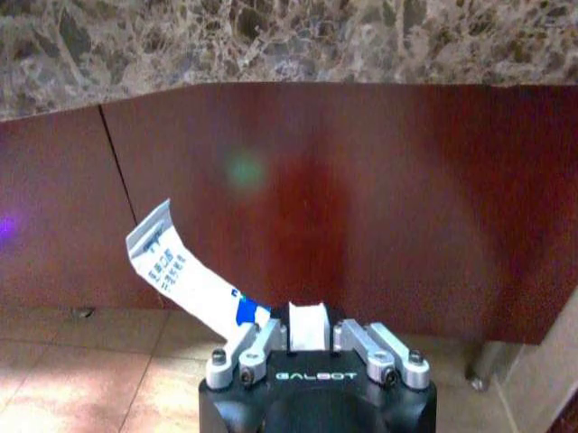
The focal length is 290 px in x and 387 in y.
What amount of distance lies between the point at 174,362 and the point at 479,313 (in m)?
0.748

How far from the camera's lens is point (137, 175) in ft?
1.628

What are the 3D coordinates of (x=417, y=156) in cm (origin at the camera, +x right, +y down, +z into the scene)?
(18.8, -7.4, 43.7)

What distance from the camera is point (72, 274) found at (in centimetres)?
62.4

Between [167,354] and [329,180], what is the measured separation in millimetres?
636

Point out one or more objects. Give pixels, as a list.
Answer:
- white blue-printed sachet (181, 271)

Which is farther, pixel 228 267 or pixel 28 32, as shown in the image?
pixel 228 267

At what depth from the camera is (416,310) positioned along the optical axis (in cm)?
58.1

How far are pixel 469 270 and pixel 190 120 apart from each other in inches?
20.14

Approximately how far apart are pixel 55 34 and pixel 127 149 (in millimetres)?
192

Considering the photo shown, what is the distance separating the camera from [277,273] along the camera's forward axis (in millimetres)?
571

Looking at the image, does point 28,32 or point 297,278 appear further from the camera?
point 297,278

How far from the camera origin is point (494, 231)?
0.485 m

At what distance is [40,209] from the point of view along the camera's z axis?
1.808 ft

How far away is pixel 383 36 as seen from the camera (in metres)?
0.329

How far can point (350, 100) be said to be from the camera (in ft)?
1.338

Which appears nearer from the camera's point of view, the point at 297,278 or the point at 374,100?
the point at 374,100

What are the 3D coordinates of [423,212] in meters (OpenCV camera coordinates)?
(0.215, -0.013, 0.481)
